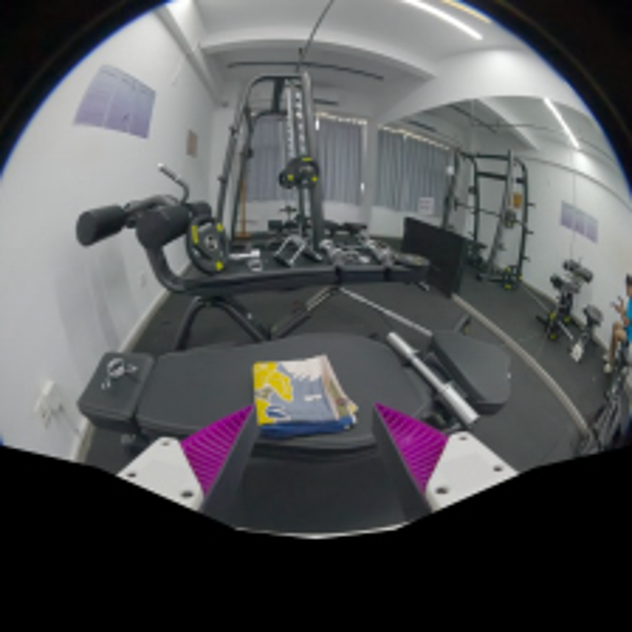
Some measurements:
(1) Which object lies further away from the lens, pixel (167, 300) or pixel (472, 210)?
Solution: Pixel (472, 210).
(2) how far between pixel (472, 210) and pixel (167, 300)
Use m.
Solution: Approx. 5.9 m.
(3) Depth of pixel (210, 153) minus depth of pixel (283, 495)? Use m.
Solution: Approx. 2.4 m.
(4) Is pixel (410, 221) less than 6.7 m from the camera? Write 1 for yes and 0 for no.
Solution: 1
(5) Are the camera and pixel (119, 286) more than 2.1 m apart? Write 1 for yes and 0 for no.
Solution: 0
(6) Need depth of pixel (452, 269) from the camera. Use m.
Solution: Approx. 2.3 m.
